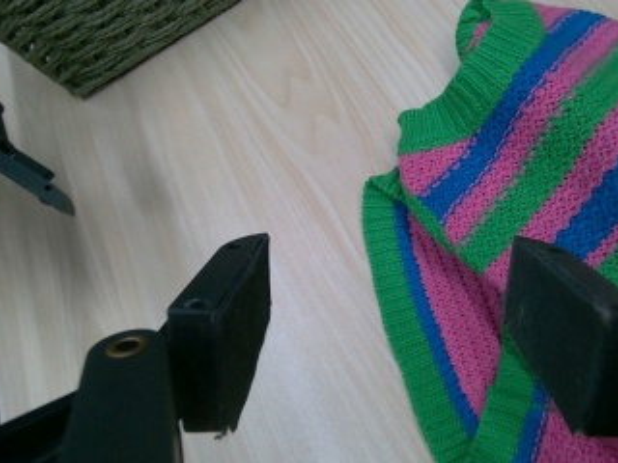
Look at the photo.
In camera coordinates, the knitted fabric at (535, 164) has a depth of 0.164 m.
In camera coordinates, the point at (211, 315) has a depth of 0.068 m.
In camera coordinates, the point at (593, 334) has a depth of 0.065 m.
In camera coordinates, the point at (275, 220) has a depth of 0.240 m.
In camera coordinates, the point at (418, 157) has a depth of 0.193 m.
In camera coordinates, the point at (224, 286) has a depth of 0.076 m.
